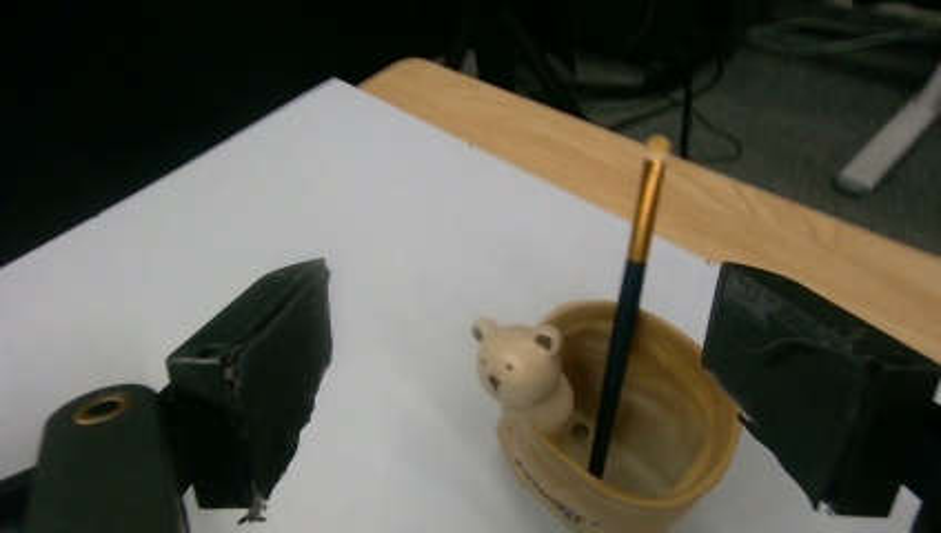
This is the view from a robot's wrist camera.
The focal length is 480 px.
Taking depth into account, what's the distance between the pencil at (629, 296) and the tiny bear toy at (520, 374) (centimetres)? Tell me briefly.
Answer:
About 4.7cm.
The tiny bear toy — how wide is it in reality (centimetres)? Tell me briefly.
Answer:
I'd estimate 2.5cm.
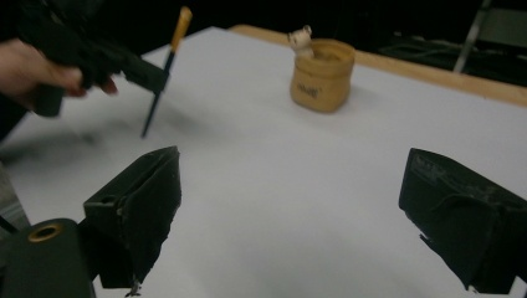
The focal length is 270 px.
The tan bear-figure pen holder — how wide is it in reality (centimetres)? Tell me briefly.
Answer:
I'd estimate 7.2cm.
